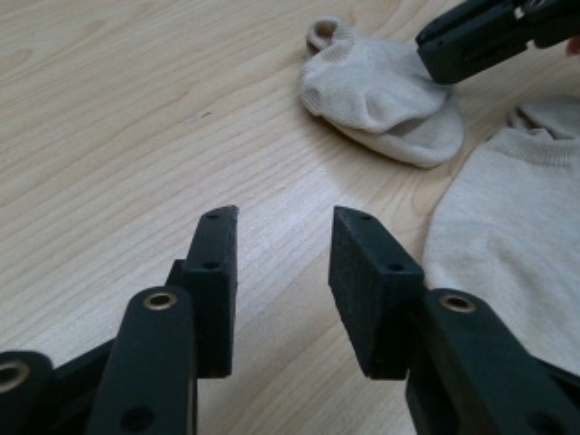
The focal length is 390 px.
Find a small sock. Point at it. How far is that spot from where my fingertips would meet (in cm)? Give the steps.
Where the fingertips would meet: pixel (280, 243), depth ~ 11.4 cm
Small sock: pixel (379, 89), depth ~ 18.2 cm
Ahead = object depth - fingertip depth = 18.2 - 11.4 = 6.8 cm
Right of the fingertips ~ 5.2 cm
Down from the fingertips ~ -6.7 cm
Total distance = sqrt(ahead**2 + right**2 + down**2) = sqrt(6.8**2 + 5.2**2 + (-6.7)**2) = 10.9 cm
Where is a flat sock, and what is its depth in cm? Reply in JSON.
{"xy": [533, 263], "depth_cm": 15.3}
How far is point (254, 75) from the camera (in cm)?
22.4
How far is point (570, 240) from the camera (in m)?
0.158
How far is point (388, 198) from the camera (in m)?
0.175
